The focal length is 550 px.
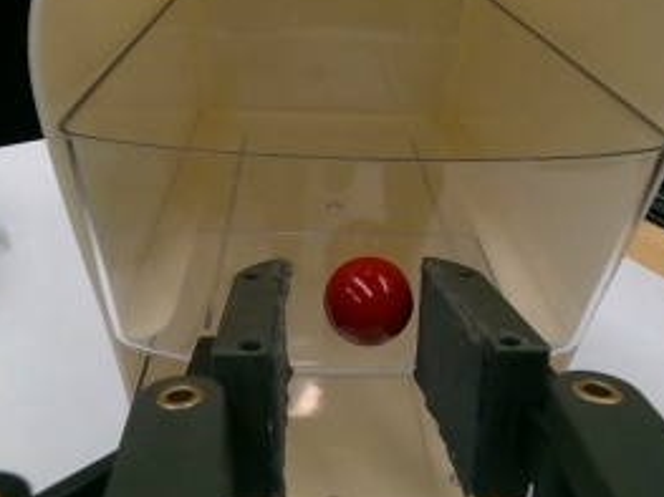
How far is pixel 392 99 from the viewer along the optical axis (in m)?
0.308

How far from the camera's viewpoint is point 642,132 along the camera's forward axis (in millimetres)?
129

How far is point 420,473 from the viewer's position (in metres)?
0.206

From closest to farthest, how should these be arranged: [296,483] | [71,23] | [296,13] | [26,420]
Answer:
1. [71,23]
2. [296,483]
3. [26,420]
4. [296,13]

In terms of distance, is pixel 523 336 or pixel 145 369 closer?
pixel 523 336

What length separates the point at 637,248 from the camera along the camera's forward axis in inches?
16.08

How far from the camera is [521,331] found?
0.075m

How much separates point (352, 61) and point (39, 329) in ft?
0.724

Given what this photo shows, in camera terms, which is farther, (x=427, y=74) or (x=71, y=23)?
(x=427, y=74)

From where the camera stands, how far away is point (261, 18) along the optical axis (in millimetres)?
284

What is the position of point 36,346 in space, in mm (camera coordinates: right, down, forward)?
(-152, 51, 274)

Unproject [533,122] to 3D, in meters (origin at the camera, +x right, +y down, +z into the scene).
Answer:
(0.069, -0.043, 0.192)

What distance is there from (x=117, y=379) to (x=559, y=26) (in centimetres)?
23.5

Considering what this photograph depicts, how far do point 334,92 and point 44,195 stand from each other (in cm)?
23.6

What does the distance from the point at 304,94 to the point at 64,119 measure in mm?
207

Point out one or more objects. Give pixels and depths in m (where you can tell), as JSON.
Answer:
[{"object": "cream shell", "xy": [64, 76], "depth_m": 0.114}, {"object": "drawer", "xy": [152, 238]}, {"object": "red ball", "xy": [369, 298], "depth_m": 0.098}]

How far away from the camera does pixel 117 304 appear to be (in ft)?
0.436

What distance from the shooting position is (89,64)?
128 mm
